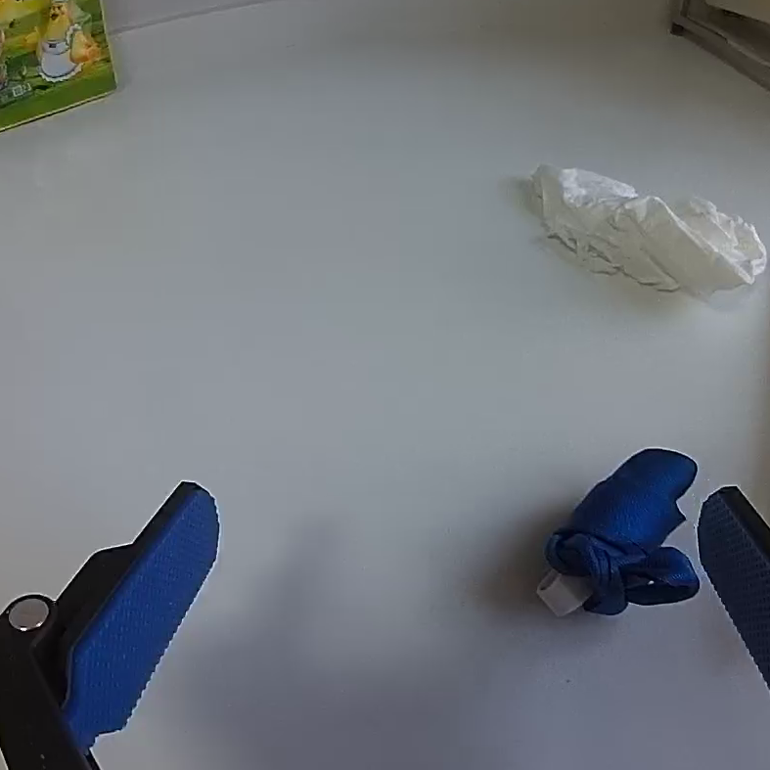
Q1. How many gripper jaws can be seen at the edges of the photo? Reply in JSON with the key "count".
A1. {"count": 2}

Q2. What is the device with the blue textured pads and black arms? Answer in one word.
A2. Gripper

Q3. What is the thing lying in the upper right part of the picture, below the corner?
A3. A crumpled white tissue

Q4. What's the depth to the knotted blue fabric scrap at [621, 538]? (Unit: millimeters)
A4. The camera is 134mm from the knotted blue fabric scrap at [621, 538].

